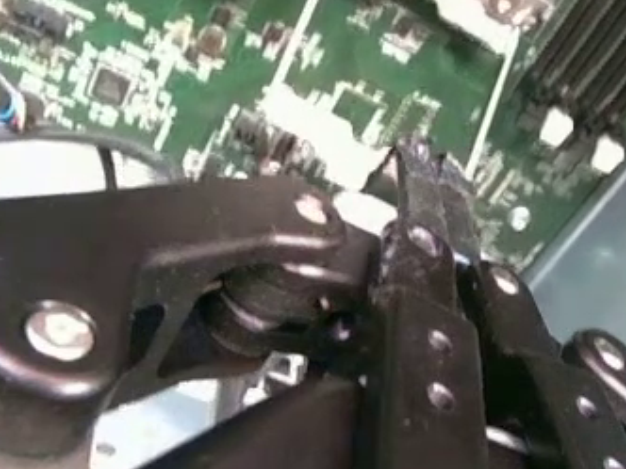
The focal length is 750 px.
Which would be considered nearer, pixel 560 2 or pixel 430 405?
pixel 430 405

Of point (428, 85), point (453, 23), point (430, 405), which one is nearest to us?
point (430, 405)

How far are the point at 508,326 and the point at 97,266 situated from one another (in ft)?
0.20

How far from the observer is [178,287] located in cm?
9.4

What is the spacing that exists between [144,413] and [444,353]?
0.15m

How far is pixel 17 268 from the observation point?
75 mm

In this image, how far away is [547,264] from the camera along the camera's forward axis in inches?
10.70

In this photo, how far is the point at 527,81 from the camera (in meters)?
0.24

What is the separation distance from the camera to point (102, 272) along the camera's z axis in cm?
8.1

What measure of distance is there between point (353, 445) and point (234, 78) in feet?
0.61

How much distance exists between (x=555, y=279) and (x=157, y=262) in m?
0.21

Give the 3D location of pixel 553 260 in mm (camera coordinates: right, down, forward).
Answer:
(88, 10, 270)

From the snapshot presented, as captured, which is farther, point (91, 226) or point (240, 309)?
point (240, 309)

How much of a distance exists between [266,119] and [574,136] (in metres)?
0.10

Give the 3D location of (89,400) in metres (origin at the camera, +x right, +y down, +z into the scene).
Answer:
(-0.020, 0.015, 0.068)

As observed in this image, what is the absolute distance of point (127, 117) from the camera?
0.25 metres

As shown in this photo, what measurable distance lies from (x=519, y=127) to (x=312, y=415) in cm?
19.2

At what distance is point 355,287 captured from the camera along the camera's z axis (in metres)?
0.11

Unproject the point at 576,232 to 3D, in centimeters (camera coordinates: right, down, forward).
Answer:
(9.4, -0.1, 26.2)

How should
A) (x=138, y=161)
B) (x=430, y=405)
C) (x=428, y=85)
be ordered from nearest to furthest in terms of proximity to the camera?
(x=430, y=405) < (x=428, y=85) < (x=138, y=161)

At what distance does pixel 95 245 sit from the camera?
84mm

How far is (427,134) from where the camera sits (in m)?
0.25

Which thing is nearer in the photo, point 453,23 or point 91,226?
point 91,226
